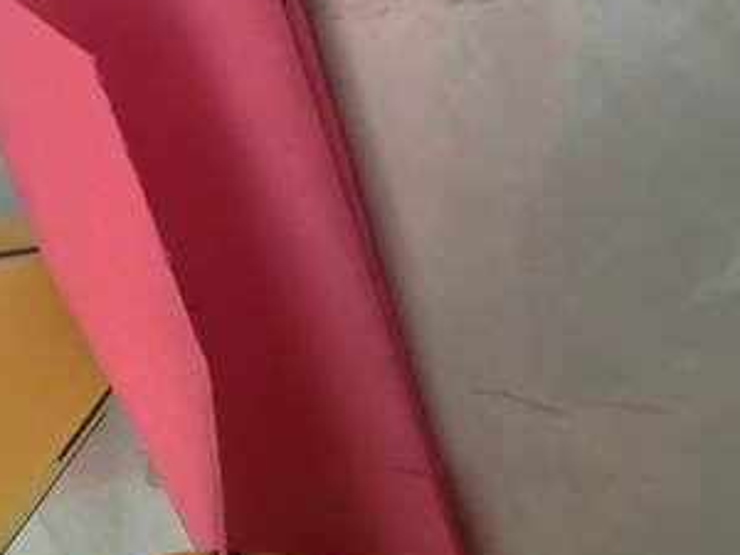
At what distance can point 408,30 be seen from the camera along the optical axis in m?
0.069

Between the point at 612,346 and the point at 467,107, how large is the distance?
0.018 meters

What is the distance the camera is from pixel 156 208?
0.260 ft

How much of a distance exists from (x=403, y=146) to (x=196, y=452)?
3.5 centimetres

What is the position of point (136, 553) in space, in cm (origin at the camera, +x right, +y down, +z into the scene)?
(-3.8, 4.5, 15.6)

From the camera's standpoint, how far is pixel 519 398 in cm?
6.9

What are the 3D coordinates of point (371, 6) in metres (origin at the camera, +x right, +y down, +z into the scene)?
(0.000, -0.020, 0.071)

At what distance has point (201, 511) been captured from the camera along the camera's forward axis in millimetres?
91

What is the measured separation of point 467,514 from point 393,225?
0.023m

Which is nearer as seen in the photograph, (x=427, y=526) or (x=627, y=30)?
(x=627, y=30)

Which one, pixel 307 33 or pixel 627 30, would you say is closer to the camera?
pixel 627 30

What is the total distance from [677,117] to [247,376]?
42 mm

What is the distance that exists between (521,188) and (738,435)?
0.019m

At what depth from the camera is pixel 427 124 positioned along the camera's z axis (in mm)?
70

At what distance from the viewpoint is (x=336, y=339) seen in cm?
7.9

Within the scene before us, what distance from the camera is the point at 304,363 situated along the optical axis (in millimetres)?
81

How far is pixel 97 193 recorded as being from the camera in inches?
3.27

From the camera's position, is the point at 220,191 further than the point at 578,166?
Yes

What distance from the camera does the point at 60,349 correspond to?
0.325 feet

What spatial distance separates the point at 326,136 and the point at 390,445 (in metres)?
0.025

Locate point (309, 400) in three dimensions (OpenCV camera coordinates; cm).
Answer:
(-0.5, 1.0, 8.2)
